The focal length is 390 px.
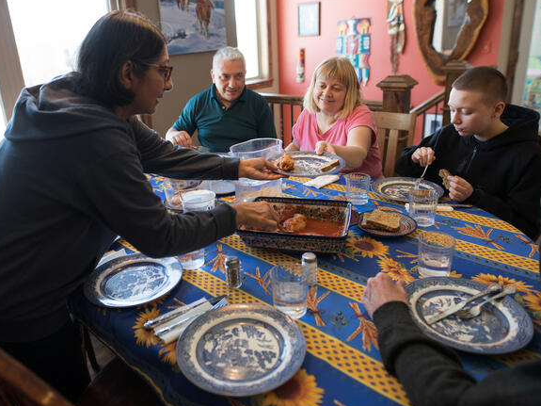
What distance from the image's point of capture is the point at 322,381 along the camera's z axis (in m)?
0.77

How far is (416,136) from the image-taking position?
534 cm

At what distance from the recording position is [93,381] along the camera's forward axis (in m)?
1.22

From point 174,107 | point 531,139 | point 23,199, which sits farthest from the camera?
point 174,107

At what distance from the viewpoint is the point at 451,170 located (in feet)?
6.68

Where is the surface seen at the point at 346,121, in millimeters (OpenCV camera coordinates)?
(455, -483, 2313)

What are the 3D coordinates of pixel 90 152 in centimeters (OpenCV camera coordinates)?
(-44, -12, 95)

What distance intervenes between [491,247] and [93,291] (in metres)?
1.24

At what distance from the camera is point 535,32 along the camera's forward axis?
14.9 ft

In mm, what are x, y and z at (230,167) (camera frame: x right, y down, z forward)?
(-166, -147, 1605)

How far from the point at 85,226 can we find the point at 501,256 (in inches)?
49.2

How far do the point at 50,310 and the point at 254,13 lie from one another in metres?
5.58

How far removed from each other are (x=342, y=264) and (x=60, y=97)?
93cm

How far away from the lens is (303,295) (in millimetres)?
950

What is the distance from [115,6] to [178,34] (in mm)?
633

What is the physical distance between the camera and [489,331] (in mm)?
878

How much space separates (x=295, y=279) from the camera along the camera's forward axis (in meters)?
1.00

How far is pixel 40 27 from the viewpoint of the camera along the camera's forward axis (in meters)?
2.77

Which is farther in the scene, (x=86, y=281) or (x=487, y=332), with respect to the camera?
(x=86, y=281)

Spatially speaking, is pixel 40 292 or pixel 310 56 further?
pixel 310 56

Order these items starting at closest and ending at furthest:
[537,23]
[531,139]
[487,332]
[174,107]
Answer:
[487,332] → [531,139] → [174,107] → [537,23]

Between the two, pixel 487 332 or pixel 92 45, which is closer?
pixel 487 332

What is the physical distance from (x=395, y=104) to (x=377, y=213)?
2139 mm
